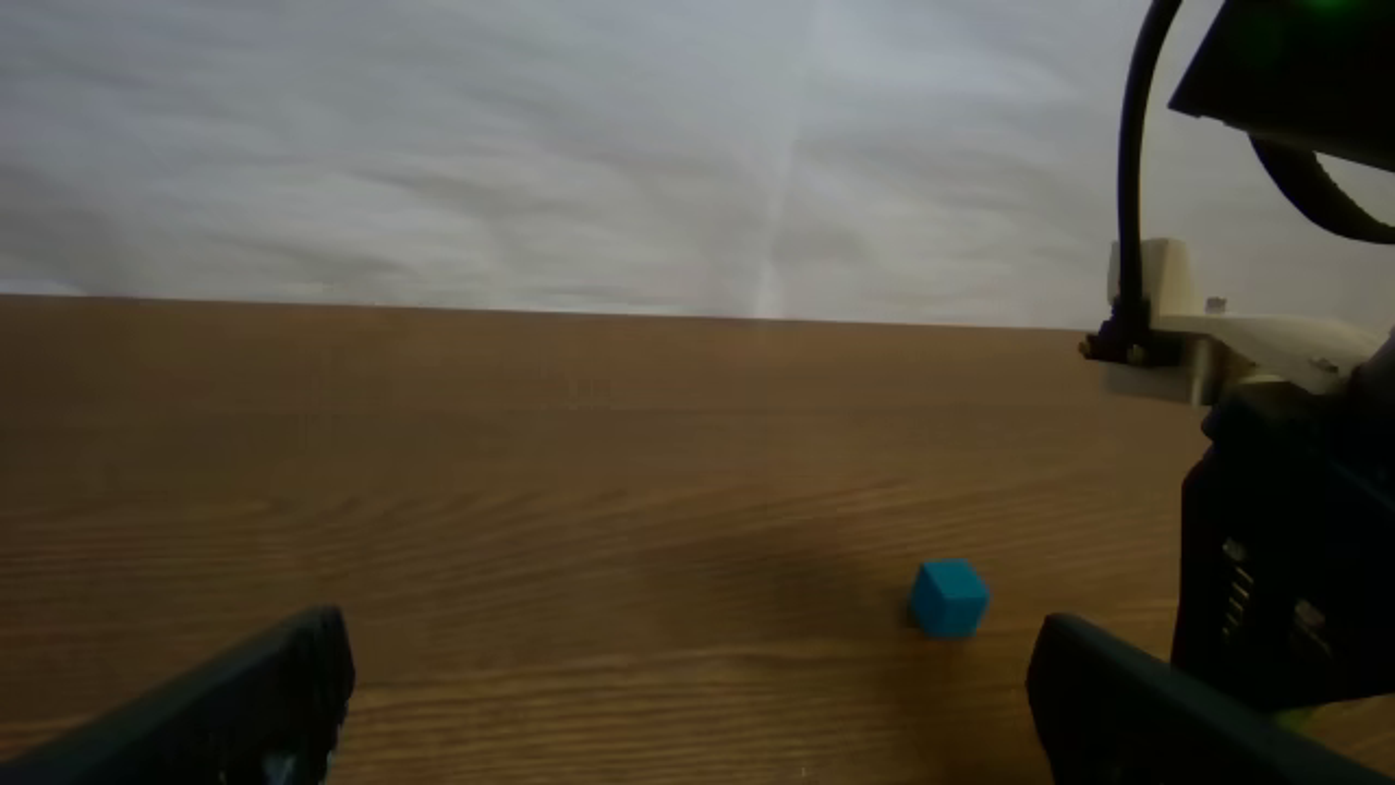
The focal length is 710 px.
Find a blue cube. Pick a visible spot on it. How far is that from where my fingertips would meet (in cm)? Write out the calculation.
Where the fingertips would meet: pixel (683, 655), depth: about 9.6 cm
Blue cube: pixel (951, 589), depth: about 35.4 cm
Ahead = object depth - fingertip depth = 35.4 - 9.6 = 25.8 cm
Right of the fingertips: about 13.5 cm
Down from the fingertips: about 6.3 cm
Straight-line distance = sqrt(ahead^2 + right^2 + down^2) = sqrt(25.8^2 + 13.5^2 + 6.3^2) = 29.8 cm
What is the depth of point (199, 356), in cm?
49.0
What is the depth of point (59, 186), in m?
0.503
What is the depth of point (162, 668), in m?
0.282
